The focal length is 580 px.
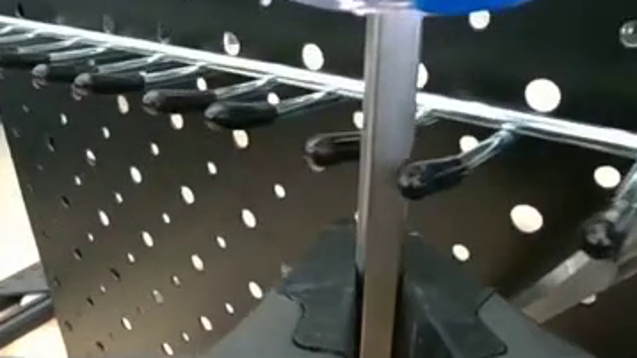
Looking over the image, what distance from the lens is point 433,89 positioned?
11.1cm

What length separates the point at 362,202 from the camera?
82mm

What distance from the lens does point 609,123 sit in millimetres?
94

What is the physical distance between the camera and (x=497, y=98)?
10.4cm

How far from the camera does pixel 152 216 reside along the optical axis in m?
0.196

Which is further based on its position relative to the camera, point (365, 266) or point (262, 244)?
point (262, 244)

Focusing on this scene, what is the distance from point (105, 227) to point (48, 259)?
0.209 ft

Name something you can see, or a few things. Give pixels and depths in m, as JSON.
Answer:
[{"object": "peg board", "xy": [150, 244], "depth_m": 0.205}]

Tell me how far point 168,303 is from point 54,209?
6.9 cm

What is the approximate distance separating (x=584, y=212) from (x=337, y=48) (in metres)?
0.058

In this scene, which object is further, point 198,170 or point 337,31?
point 198,170

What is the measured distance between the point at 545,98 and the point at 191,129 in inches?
3.91

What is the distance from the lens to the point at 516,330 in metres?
0.066

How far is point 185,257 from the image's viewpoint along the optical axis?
0.193m

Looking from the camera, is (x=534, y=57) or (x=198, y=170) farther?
(x=198, y=170)

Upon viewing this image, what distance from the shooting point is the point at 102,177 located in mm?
205

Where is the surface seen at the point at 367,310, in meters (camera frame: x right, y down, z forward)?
(0.007, 0.019, 0.084)

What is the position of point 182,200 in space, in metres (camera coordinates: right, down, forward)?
(-0.043, 0.007, 0.181)
